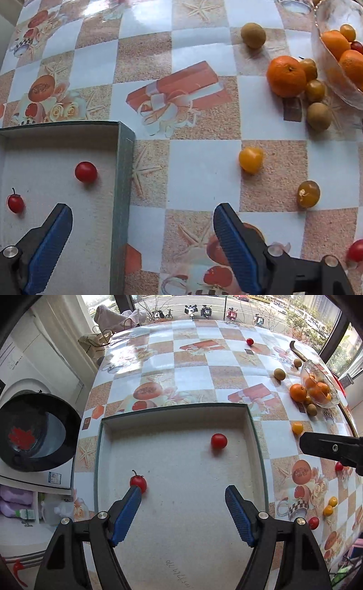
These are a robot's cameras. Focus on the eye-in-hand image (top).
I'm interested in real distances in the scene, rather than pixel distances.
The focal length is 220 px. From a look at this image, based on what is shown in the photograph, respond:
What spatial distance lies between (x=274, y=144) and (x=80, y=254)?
8.73 inches

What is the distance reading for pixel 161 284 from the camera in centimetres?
18.0

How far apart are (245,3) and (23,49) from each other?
0.35 m

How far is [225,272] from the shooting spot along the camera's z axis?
174mm

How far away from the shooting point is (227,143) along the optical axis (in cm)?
19.6

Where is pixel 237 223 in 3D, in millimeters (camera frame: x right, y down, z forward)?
(27, 35, 96)

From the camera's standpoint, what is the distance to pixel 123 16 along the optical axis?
0.24 m

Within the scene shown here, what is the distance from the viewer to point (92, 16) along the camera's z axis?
25.7 centimetres

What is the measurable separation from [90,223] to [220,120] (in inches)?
6.39

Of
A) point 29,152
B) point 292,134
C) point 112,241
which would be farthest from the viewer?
point 29,152

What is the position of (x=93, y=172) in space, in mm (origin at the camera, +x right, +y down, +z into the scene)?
(-84, 25, 198)

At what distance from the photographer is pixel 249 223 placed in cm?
17.9

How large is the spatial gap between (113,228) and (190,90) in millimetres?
144

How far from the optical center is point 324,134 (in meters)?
0.18

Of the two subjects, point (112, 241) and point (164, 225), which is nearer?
point (112, 241)

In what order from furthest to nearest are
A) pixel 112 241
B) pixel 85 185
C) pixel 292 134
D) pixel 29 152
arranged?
pixel 29 152 → pixel 85 185 → pixel 292 134 → pixel 112 241

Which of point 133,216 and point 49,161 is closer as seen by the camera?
point 133,216

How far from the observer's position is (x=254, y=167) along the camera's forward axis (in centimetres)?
17.5

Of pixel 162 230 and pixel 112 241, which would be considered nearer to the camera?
pixel 112 241

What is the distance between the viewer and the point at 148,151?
0.21 meters

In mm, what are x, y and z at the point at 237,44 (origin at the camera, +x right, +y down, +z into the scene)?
(64, -108, 211)

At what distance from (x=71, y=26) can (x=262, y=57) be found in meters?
0.27

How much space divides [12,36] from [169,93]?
14.43 inches
